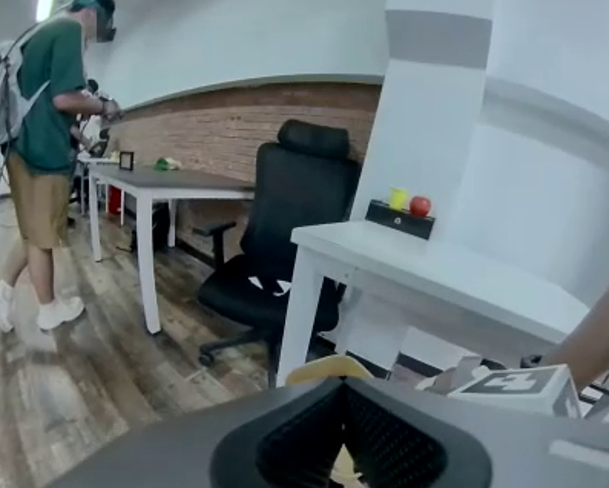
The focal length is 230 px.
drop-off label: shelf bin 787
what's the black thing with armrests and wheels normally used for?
Sitting at a desk
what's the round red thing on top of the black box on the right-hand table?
Looks like a red apple
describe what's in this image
An indoor room with a wood-look floor, desks, an office chair and a person in a green shirt standing on the left, with part of a gripper in the foreground.
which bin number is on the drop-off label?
The drop-off label says bin 787.
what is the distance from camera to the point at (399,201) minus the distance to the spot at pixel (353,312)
-9.0 inches
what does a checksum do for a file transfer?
It lets you check that the data wasn't corrupted on the way.
